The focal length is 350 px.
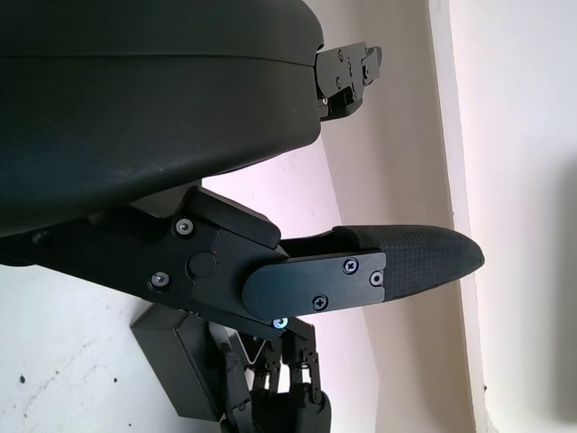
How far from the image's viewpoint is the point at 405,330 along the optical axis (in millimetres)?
561

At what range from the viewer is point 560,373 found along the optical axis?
1.608 feet

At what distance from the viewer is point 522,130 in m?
0.39

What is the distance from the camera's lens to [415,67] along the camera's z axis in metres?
0.41

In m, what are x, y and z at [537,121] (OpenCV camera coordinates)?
(0.273, -0.101, 0.383)

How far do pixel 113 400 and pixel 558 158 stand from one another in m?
0.47

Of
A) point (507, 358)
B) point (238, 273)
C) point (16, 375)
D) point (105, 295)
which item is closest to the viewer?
point (238, 273)

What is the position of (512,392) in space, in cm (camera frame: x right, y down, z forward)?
(33.6, 26.9, 52.5)

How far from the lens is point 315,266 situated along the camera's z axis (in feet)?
0.26

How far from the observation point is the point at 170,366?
0.674 feet

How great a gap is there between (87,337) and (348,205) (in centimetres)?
38.2

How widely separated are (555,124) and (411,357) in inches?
15.67

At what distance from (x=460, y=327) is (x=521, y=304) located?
0.09 meters

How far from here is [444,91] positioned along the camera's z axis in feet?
1.26

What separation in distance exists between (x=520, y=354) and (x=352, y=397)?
24.6 cm

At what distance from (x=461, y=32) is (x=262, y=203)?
280 mm

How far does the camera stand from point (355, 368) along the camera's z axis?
0.53 metres

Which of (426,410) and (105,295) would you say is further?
(426,410)

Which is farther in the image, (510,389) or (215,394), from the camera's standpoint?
(510,389)

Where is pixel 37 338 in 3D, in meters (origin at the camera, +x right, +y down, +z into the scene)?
(-0.114, 0.057, 0.159)

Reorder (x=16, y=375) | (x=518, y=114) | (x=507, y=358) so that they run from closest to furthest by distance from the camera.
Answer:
(x=16, y=375)
(x=518, y=114)
(x=507, y=358)

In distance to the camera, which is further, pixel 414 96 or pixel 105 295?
pixel 414 96

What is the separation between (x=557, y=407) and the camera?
51.2 cm
